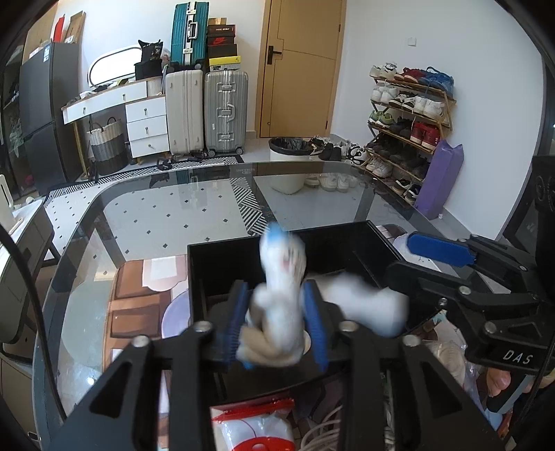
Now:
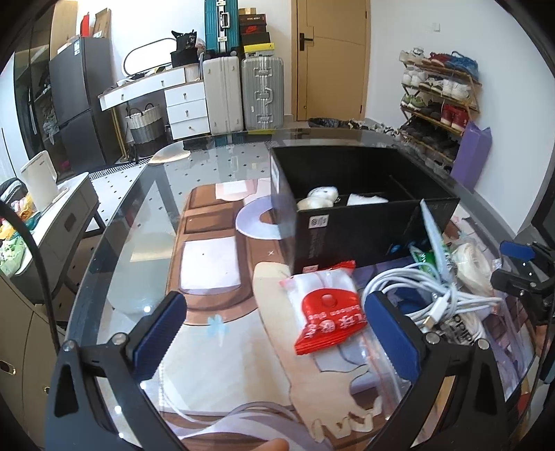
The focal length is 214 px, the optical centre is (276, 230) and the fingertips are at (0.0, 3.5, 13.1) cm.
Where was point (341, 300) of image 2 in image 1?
[274, 450]
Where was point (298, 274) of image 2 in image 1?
[224, 420]
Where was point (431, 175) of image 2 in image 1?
[399, 256]
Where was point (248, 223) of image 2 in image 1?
[175, 329]
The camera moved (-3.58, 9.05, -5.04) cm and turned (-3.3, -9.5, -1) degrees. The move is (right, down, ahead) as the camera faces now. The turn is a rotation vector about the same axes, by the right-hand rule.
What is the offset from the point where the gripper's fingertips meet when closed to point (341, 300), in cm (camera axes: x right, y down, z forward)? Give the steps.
Same point in image 1: (274, 450)
Lens distortion: too large to triangulate
Depth ≈ 14.2 cm
Right of the camera ≈ 4.7 cm
Down from the camera ≈ 5.0 cm
From the fingertips = (right, down, depth) − fingertips = (4.7, 5.0, 14.2) − (0.0, 3.5, 13.1) = (4.7, 1.5, 1.1) cm
Between the fingers? maybe
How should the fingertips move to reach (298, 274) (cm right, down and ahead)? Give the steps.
Same point in image 1: (224, 420)
Lens distortion: too large to triangulate
Depth ≈ 17.7 cm
Right of the camera = (x − centre x) × depth ÷ focal length = (298 − 276) × 17.7 ÷ 214 = 1.8 cm
Down from the camera = (y − centre y) × depth ÷ focal length = (274 − 230) × 17.7 ÷ 214 = 3.6 cm
From the fingertips = (right, down, depth) − fingertips = (1.8, 3.6, 17.7) − (0.0, 3.5, 13.1) = (1.8, 0.1, 4.6) cm
Between the fingers? no
